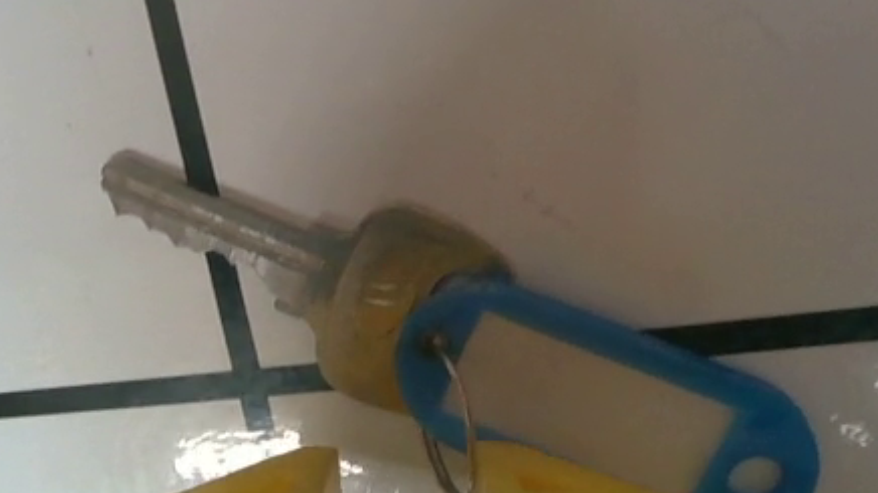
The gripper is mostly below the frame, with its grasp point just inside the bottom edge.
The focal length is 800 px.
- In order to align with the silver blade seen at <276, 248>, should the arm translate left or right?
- left
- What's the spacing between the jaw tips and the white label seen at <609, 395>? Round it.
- 0.03m
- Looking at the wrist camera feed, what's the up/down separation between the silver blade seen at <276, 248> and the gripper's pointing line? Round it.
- up 0.02m
